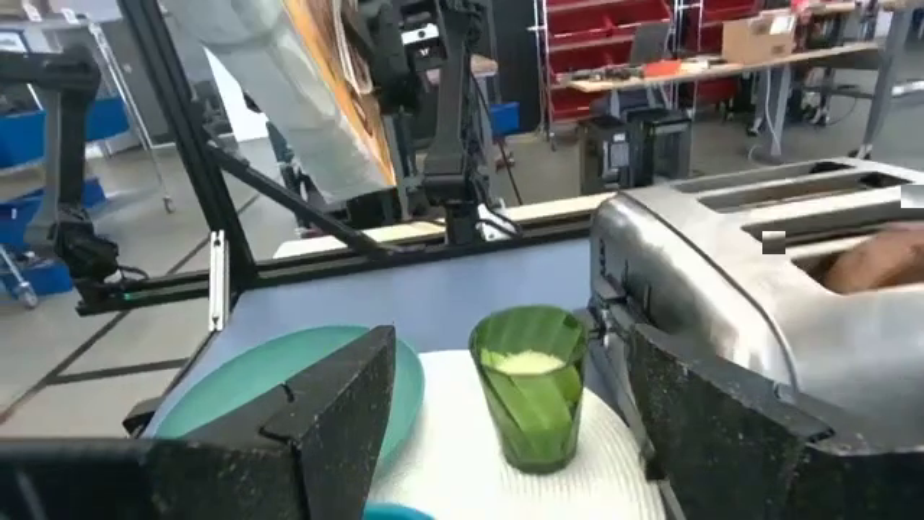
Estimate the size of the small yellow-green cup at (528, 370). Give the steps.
Physical size ≈ 13.1 cm
Opposite edges: (528, 305), (528, 473)
Apparent size = 473 − 305 = 168 px
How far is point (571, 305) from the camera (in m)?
0.57
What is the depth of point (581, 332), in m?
0.35
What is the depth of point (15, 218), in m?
3.28
